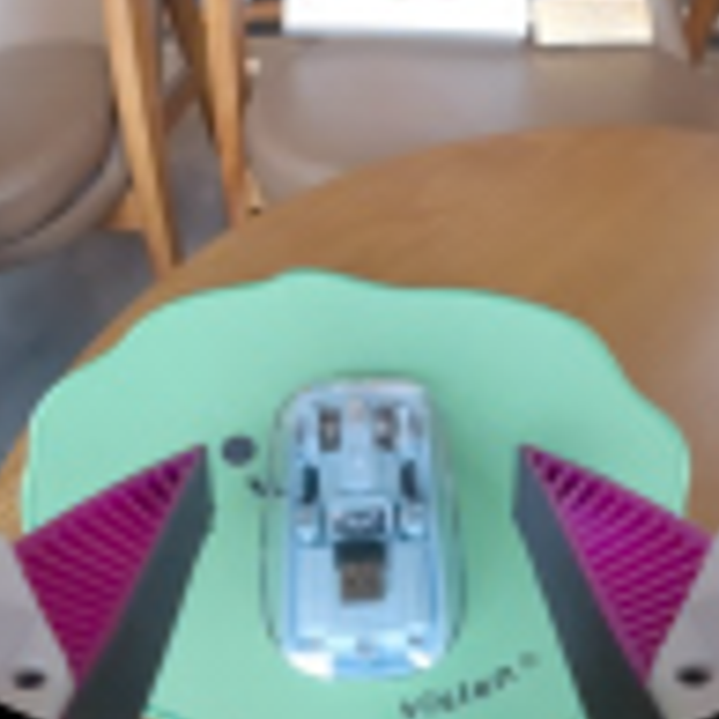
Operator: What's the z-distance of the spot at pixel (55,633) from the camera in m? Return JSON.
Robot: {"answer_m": 0.084}
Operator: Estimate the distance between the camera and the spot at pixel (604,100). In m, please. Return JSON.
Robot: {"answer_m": 0.591}
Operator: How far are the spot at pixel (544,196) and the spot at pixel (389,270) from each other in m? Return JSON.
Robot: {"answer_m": 0.104}
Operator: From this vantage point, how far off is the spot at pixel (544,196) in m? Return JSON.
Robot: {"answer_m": 0.337}
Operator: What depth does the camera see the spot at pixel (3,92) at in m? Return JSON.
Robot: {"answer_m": 0.665}
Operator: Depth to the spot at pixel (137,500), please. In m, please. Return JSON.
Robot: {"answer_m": 0.128}
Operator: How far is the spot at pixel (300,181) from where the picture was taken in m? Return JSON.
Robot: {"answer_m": 0.536}
